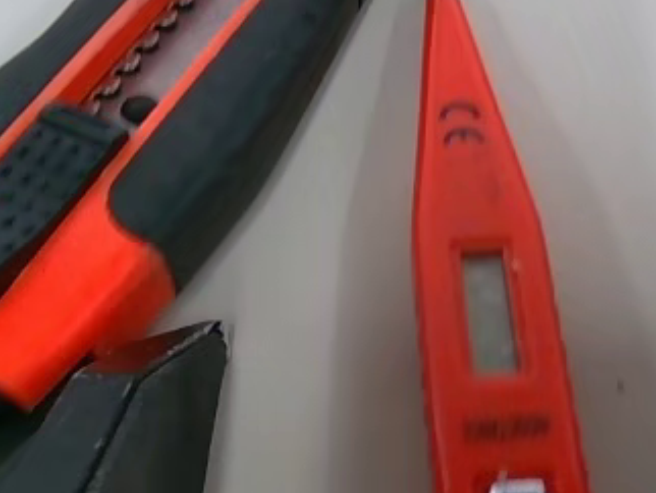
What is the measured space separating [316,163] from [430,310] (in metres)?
0.031

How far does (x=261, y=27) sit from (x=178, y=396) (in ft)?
0.174

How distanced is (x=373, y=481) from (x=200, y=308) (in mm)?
33

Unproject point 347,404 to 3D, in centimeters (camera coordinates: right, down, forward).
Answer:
(0.2, 1.9, 9.5)

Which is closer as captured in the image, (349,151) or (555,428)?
(555,428)

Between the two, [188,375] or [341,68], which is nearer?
[188,375]

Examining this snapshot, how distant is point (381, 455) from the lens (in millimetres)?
92

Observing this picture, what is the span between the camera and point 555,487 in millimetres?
80

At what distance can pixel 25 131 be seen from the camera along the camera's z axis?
0.104m

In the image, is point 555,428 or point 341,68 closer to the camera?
point 555,428

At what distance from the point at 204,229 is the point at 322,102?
0.030 metres

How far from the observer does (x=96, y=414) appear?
0.072 metres

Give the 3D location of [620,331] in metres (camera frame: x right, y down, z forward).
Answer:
(0.037, 0.011, 0.097)

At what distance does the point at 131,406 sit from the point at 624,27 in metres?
0.095

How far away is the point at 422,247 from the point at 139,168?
0.115ft

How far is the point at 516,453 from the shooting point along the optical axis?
82 millimetres

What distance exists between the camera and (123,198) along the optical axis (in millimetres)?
98

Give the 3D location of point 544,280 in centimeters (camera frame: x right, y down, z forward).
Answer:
(2.6, 0.4, 9.3)

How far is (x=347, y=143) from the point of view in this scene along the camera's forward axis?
0.377ft

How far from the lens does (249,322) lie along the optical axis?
0.103 m

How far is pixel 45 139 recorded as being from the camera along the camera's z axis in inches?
4.04
